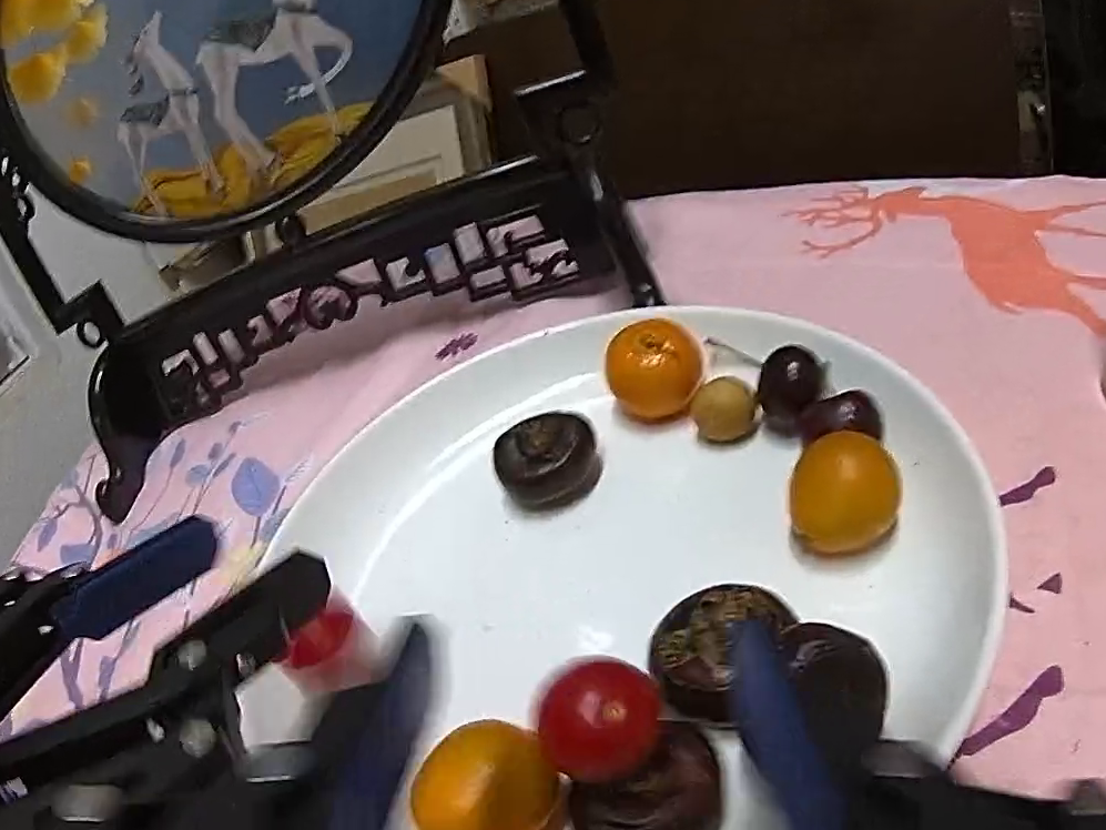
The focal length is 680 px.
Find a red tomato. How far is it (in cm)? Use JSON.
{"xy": [598, 716], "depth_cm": 13.5}
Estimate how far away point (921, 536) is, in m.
0.20
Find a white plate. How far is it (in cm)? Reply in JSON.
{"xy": [413, 526], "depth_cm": 27.3}
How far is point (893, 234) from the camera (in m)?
0.36
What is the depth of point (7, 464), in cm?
90.2
